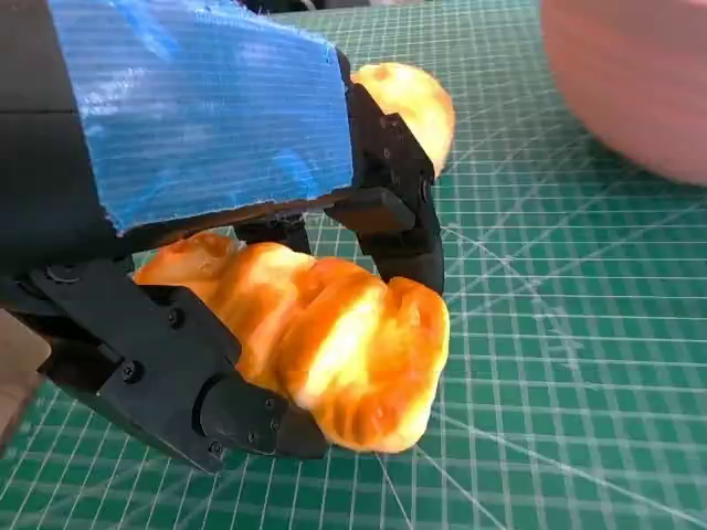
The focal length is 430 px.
- Is it the case that the point at (646, 448) lies farther from the camera than the bun seen at (414, 104)? Return a boolean.
- false
- Is it the case that the point at (112, 123) lies farther from the camera than the point at (569, 481)? Return a boolean.
- false
- Is it the case that the point at (502, 440) lies farther from the camera than the point at (276, 441)? Return a boolean.
- true
- how far away is the point at (679, 410) from the camera in this shot
- It's 14.5 cm away.
